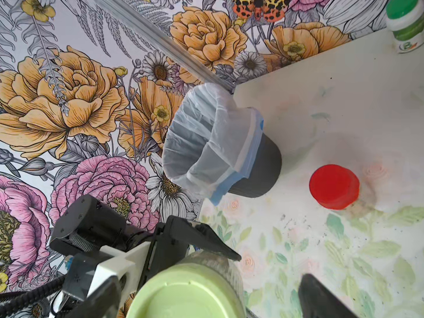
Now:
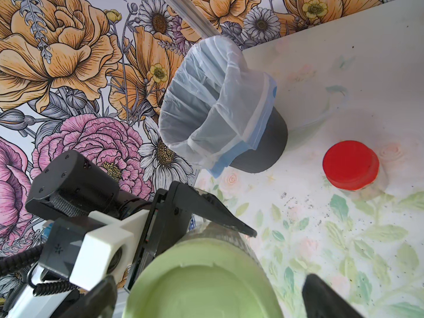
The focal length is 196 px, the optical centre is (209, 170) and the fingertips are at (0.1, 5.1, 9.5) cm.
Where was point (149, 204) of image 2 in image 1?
[151, 236]
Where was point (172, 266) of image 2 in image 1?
[160, 286]
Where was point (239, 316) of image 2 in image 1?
out of view
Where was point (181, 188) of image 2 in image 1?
[176, 221]
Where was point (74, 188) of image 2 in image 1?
[89, 227]
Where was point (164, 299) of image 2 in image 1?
[155, 313]
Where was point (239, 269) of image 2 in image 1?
[209, 285]
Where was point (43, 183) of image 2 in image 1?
[63, 224]
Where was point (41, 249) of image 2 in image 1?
[62, 280]
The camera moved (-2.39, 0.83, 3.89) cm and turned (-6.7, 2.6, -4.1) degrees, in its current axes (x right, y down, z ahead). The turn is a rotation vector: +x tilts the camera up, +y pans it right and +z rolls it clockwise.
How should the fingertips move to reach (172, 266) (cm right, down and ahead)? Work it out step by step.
In image 1: (160, 286)
Lens distortion: small
Corrected for the turn = (160, 286) rotated by (6.7, -2.6, 4.1) degrees = (147, 254)
Disparity in x = 147 - 172 = -25 px
Pixels from centre = 147 - 209 = -62 px
Depth = (focal length · move right - pixels from centre · move ahead) / disparity = (196 · (-2.39) - (-62) · 3.89) / (-25) = (-468.44 - (-241.18)) / (-25) = -227.26 / (-25) = 9.1 cm
Right of the camera ≈ -1.7 cm
Down from the camera ≈ 4.1 cm
Offset = (right, down, depth) - fingertips = (-1.7, 4.1, 9.1) - (0.1, 5.1, 9.5) = (-1.8, -1.0, -0.4) cm
Between the fingers? maybe
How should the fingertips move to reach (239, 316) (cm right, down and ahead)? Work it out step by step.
In image 1: out of view, so can't triangulate
Depth by eye ≈ 9.1 cm
Right of the camera ≈ 1.4 cm
Down from the camera ≈ 6.3 cm
Offset = (right, down, depth) - fingertips = (1.4, 6.3, 9.1) - (0.1, 5.1, 9.5) = (1.3, 1.2, -0.4) cm
Between the fingers? yes
